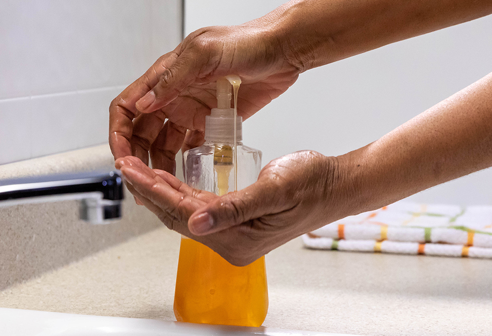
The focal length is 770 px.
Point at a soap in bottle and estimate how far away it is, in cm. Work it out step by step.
Position in the image: (202, 263)
Endpoints: (219, 322), (221, 78)
Size in pixels = √((221 - 219)² + (322 - 78)²) = 244 px
Real size ≈ 18.3 cm
Distance from the camera = focal length × real size / size in pixels = 770 × 18.3 / 244 = 57.8 cm
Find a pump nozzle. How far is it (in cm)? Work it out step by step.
Position in the image: (223, 93)
Endpoints: (223, 77), (224, 109)
Size in pixels = √((224 - 223)² + (109 - 77)²) = 32 px
Real size ≈ 2.5 cm
Distance from the camera = focal length × real size / size in pixels = 770 × 2.5 / 32 = 60.2 cm
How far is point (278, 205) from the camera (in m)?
0.51
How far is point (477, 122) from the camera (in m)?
0.53
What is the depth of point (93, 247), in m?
0.79
